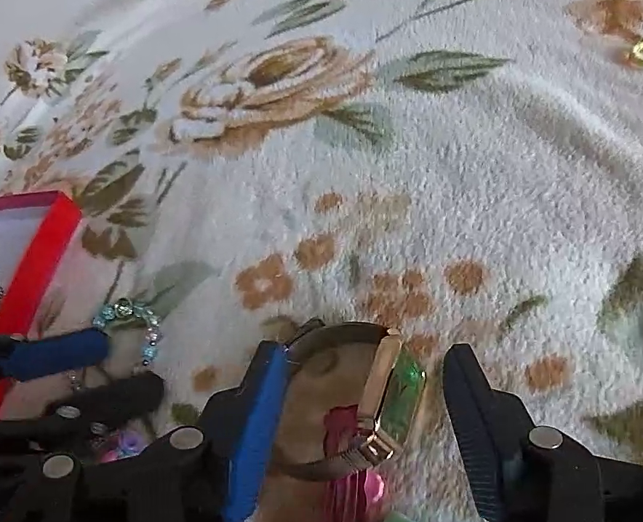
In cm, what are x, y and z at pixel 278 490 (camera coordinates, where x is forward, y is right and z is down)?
(13.6, -1.6, 7.7)

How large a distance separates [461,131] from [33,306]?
0.280 metres

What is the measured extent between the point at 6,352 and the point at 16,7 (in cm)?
50.1

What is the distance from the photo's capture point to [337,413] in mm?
142

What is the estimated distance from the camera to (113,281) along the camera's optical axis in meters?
0.238

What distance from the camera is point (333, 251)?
7.22 inches

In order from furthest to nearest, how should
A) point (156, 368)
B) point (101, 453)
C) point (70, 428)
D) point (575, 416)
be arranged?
point (156, 368) > point (101, 453) > point (70, 428) > point (575, 416)

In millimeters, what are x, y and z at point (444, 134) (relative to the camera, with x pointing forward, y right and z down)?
(192, 55, -57)

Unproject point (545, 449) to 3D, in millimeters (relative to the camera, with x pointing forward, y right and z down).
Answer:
(71, 41, 36)

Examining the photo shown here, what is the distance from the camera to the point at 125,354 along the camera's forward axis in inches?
7.97

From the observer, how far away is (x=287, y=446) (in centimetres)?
14.6

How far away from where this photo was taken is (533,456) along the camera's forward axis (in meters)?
0.071

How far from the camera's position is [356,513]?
0.118 m

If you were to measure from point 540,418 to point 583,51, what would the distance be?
7.51 inches

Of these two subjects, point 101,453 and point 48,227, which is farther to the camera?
point 48,227

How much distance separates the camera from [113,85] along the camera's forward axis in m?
0.400

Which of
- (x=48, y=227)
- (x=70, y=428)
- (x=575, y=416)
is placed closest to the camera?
(x=575, y=416)

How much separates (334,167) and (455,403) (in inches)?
5.38

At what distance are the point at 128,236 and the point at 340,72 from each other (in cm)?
16.2

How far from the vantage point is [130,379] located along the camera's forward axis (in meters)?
0.170

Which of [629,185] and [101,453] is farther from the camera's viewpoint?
[101,453]

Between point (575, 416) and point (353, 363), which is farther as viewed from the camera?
point (353, 363)

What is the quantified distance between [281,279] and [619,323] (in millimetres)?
131
